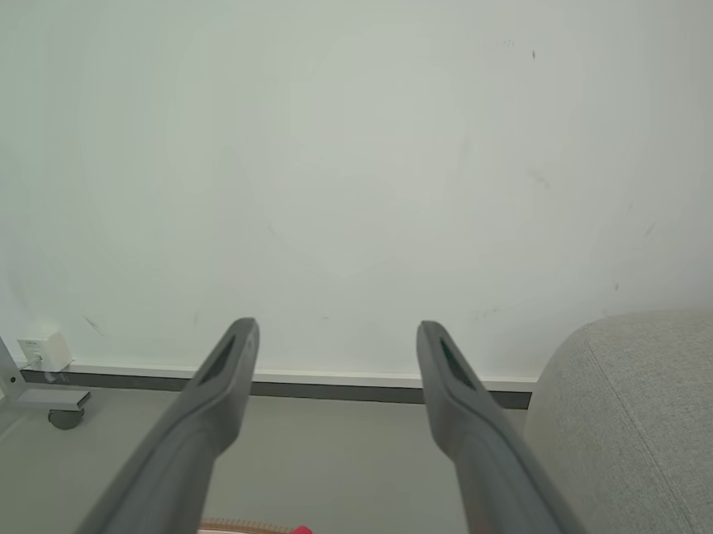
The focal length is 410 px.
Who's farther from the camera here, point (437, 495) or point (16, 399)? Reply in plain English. I'd go with point (16, 399).
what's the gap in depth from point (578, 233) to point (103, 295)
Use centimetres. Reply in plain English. Estimated 20.8 centimetres.
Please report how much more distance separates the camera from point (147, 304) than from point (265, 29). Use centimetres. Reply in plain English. Estimated 23.1 centimetres.
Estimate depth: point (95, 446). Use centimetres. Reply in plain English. That's 75.7 centimetres.
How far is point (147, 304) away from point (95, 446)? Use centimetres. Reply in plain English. About 30.3 centimetres, straight-line.
